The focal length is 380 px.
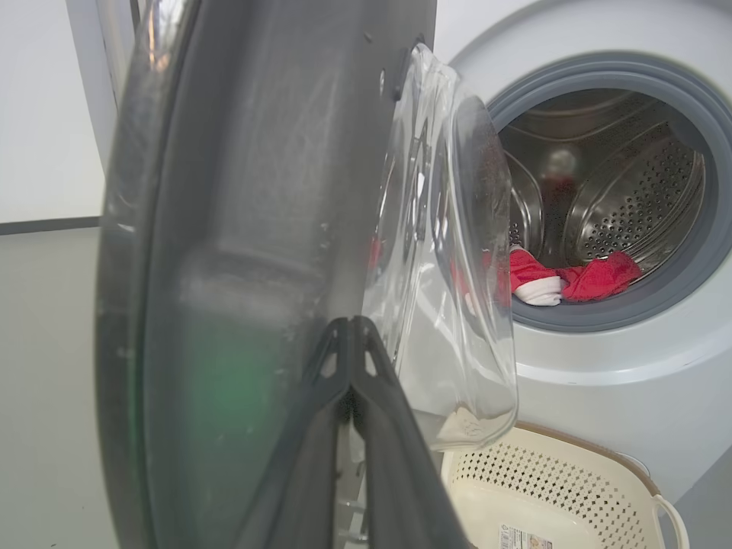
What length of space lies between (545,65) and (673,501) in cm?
66.3

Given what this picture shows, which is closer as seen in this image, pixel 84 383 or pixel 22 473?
pixel 22 473

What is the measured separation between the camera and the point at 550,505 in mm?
619

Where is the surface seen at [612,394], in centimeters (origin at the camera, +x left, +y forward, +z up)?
(-34.9, 53.9, -17.0)

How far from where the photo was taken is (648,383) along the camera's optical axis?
1.682ft

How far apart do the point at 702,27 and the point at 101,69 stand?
1725 millimetres

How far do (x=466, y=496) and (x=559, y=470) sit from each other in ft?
0.503

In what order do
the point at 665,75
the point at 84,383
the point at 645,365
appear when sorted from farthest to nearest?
the point at 84,383 > the point at 645,365 > the point at 665,75

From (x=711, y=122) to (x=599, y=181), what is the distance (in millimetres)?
392

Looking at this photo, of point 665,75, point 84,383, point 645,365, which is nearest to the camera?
point 665,75

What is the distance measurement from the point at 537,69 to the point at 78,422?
935 millimetres

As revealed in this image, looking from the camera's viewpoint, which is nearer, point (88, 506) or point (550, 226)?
point (88, 506)

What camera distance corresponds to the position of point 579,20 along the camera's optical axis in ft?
1.218

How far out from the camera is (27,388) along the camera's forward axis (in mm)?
726

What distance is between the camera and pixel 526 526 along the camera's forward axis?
0.588 metres

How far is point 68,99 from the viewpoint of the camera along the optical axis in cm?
126.2

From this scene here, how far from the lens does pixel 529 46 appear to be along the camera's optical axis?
15.78 inches

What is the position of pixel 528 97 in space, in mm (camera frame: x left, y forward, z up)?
(-189, 432, 207)

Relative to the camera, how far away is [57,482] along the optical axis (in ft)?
1.885

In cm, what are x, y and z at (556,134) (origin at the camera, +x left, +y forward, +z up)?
(-38.0, 74.7, 28.0)

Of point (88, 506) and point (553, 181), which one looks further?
point (553, 181)

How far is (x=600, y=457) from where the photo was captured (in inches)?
22.33

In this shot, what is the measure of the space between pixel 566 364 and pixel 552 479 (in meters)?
0.201
